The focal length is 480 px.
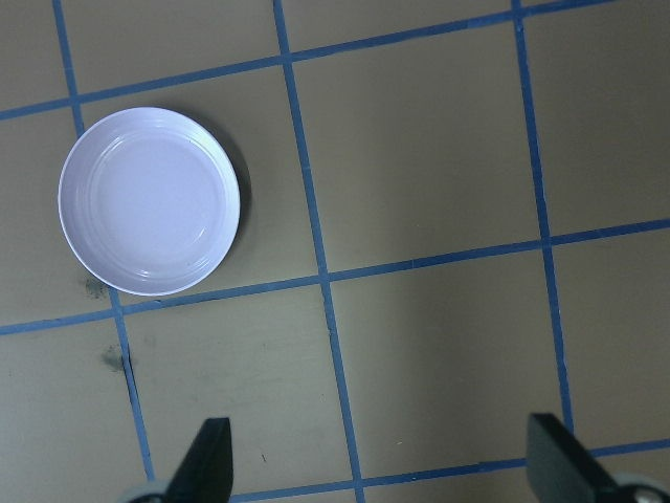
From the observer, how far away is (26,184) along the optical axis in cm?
54.5

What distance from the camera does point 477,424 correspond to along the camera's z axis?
1.756ft

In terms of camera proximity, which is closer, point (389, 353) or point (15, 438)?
point (389, 353)

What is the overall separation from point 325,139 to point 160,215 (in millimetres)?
199

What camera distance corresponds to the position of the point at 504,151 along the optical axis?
20.03 inches

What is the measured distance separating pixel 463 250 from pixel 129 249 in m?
0.368

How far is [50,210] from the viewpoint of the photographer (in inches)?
21.49

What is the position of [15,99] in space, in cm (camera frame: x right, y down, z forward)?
(-36.4, -16.7, 53.8)

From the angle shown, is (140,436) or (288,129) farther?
(140,436)

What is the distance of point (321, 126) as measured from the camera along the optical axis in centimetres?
51.9

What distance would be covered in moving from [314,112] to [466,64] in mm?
166

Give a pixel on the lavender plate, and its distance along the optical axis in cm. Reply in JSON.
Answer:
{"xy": [149, 201], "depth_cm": 53.3}

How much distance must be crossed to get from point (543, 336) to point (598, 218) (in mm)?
138

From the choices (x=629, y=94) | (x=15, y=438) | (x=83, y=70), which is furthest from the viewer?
(x=15, y=438)

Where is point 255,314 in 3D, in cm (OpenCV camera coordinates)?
(-9.5, 7.4, 54.1)

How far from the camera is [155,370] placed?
554 mm

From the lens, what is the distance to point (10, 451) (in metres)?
0.574

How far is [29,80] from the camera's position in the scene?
53.5 cm
